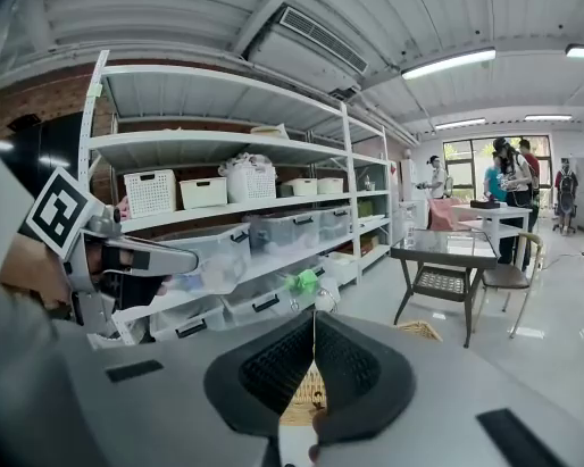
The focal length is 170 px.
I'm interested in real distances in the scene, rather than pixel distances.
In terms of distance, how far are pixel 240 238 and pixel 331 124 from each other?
5.673 ft

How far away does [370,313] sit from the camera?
4.274ft

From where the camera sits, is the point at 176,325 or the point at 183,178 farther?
the point at 183,178

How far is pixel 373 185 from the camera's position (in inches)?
79.31

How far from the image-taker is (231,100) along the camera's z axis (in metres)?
1.140

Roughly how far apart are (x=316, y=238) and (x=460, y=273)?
1.208 m

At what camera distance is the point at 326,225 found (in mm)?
1429

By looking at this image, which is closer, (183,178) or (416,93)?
(183,178)

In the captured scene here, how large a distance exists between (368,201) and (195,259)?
8.076 feet

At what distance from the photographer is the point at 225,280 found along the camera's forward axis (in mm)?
847

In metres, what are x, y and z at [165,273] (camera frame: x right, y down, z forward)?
(-0.137, 0.042, 0.166)

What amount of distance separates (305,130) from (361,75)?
148.1cm

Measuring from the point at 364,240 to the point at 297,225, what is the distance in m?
1.411

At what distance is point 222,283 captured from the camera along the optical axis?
84.5 centimetres

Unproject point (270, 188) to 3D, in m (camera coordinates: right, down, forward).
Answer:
(-0.144, -0.302, 1.132)

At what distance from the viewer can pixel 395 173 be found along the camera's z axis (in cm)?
242.6

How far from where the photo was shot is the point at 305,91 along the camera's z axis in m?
1.972

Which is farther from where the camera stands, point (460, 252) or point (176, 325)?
point (176, 325)

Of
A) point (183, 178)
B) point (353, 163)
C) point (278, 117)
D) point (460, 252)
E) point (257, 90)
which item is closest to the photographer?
point (460, 252)

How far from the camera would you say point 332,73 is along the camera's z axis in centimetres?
161.9

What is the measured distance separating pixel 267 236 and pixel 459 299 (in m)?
1.393

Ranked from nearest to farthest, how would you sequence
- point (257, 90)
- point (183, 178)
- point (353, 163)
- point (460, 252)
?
point (460, 252), point (257, 90), point (183, 178), point (353, 163)

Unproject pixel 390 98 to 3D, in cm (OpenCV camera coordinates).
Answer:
(180.3, -264.0, 245.5)
